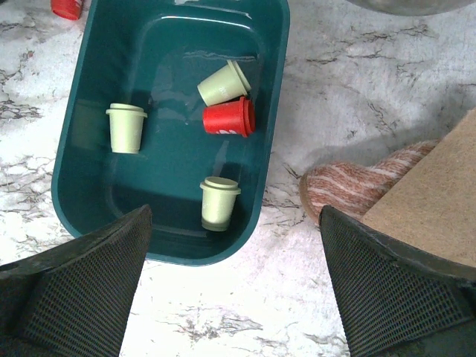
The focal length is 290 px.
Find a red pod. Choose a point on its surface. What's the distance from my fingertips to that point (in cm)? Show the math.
Where the fingertips would meet: at (228, 215), depth ≈ 14.9 cm
Red pod: at (233, 117), depth ≈ 25.8 cm
Ahead = object depth - fingertip depth = 25.8 - 14.9 = 10.9 cm
Right of the fingertips ≈ 0.1 cm
Down from the fingertips ≈ -7.3 cm
Total distance = √(ahead² + right² + down²) = √(10.9² + 0.1² + (-7.3)²) = 13.1 cm
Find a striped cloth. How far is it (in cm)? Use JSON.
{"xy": [347, 186], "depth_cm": 25.5}
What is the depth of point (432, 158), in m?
0.238
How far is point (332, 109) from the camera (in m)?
0.287
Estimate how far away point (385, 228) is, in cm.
22.7
